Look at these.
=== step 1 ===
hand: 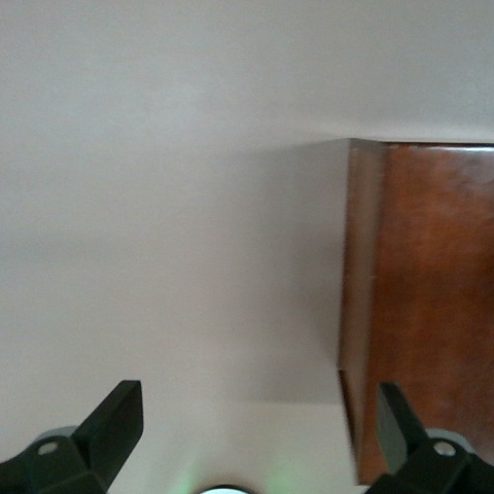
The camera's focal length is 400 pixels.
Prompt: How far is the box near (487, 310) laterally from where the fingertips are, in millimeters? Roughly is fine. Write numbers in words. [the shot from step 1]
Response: Right one hundred ninety millimetres.

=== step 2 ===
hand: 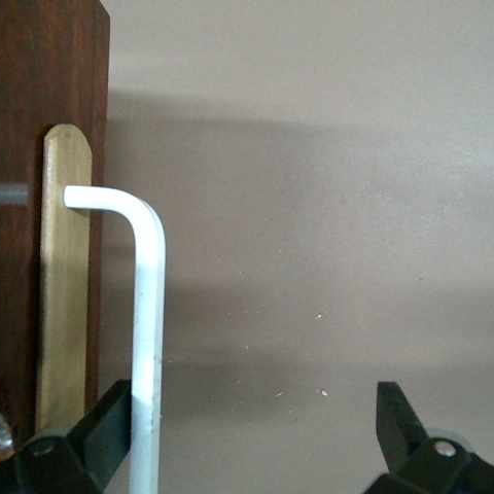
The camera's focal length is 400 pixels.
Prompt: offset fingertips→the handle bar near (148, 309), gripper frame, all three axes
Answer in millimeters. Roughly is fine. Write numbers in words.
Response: Left thirty-four millimetres; up forty-six millimetres; back thirty millimetres.

